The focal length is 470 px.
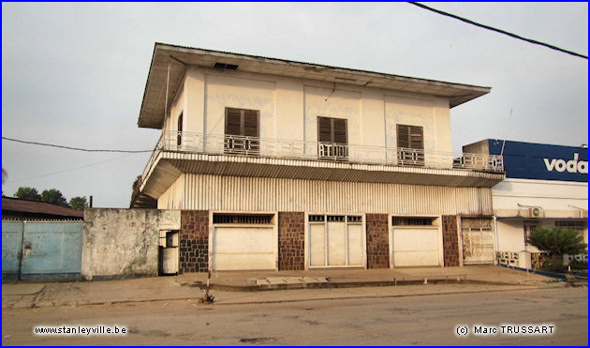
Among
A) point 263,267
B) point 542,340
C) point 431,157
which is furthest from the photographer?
point 431,157

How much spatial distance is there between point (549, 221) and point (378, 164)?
1033 cm

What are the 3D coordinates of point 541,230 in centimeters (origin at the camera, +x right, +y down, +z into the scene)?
(1080, 246, 2072)

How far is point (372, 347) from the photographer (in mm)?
7066

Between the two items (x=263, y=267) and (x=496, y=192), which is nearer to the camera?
(x=263, y=267)

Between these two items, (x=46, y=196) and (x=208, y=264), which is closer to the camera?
(x=208, y=264)

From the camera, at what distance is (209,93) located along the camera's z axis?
18.7 metres

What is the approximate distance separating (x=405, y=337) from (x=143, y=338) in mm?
4296

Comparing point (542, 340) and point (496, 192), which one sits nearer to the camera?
point (542, 340)

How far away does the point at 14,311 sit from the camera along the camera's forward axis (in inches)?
432

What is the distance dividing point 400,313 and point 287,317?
2495 mm

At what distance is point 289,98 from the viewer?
65.1ft

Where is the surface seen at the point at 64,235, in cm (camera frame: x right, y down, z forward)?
(-810, 217, 1661)

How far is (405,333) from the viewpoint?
805 centimetres

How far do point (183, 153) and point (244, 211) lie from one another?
3328 mm

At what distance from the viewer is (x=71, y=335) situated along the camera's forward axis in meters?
8.18

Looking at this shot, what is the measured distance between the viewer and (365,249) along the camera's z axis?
785 inches

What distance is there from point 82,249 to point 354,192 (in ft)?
35.3

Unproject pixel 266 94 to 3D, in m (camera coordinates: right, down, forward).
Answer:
(-1.18, -3.29, 19.58)

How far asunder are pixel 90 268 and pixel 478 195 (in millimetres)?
16936

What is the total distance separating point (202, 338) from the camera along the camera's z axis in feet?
25.4

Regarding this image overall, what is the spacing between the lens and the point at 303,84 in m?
20.1

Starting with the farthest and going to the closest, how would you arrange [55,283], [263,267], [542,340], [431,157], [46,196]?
[46,196] > [431,157] > [263,267] > [55,283] > [542,340]
